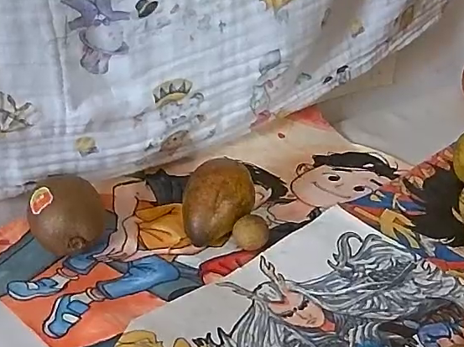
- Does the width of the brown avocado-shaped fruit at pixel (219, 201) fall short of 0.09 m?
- yep
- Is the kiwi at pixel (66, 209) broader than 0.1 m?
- nope
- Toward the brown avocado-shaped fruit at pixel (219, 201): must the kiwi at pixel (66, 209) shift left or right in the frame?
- right
